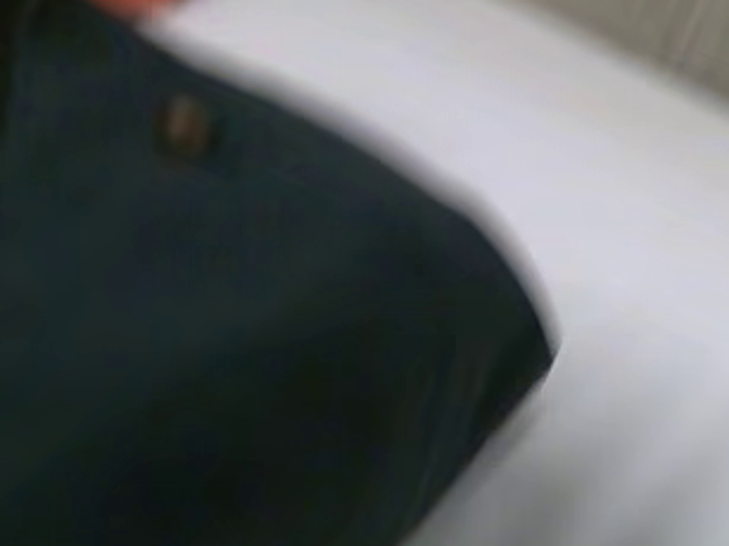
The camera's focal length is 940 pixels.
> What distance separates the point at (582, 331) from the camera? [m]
Roughly 0.352 m
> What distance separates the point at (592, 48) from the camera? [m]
Roughly 0.687 m
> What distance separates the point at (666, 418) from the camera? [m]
Roughly 0.319 m
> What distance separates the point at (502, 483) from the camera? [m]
Roughly 0.278 m
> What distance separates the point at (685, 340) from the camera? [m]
Roughly 0.364 m
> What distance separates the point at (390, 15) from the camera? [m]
Roughly 0.618 m
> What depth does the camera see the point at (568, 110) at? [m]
Roughly 0.550 m
